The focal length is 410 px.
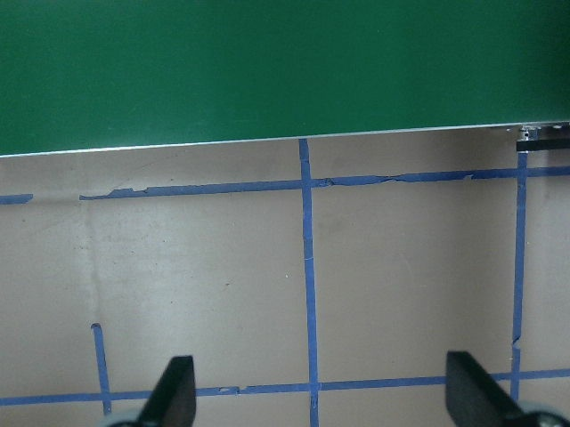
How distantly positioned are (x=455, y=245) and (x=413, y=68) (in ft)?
0.680

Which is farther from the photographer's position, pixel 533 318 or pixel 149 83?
pixel 533 318

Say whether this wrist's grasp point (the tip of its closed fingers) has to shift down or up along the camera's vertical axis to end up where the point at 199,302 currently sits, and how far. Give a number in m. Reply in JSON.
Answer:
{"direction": "down", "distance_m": 0.044}

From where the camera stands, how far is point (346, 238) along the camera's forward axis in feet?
1.522

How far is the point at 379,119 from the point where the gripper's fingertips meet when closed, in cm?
26.5

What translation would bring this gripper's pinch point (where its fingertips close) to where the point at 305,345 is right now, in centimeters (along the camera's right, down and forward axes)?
(0.9, 9.6, 32.2)

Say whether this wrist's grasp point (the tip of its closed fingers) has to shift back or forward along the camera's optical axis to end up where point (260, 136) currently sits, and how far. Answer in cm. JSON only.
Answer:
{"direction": "forward", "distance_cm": 21.3}

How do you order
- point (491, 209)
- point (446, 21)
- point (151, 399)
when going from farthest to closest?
point (491, 209) > point (446, 21) > point (151, 399)

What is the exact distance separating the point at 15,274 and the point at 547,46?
59.2 centimetres

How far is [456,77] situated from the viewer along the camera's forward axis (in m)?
0.368

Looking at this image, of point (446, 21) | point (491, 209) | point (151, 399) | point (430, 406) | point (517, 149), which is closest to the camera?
point (151, 399)

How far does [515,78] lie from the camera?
0.368 metres

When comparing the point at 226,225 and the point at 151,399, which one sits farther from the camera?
the point at 226,225

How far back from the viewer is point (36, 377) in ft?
1.604

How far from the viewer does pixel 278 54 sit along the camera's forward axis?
36.5 cm

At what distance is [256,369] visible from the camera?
1.598 ft

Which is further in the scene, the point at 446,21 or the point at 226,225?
the point at 226,225

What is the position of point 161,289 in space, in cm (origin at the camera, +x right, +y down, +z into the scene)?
(-14.3, 8.7, 47.3)

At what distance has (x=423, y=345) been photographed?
48.2cm

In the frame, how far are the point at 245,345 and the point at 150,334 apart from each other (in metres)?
0.110

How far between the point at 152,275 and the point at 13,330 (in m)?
0.179

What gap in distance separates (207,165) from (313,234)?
139 millimetres

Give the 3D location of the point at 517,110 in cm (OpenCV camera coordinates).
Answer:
(20.7, -9.3, 37.1)

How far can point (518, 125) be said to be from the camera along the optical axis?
380 mm

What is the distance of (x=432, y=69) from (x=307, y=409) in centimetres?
39.8

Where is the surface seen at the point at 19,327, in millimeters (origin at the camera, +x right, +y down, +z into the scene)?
(-312, 133, 480)

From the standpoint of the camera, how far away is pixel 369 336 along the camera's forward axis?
1.577ft
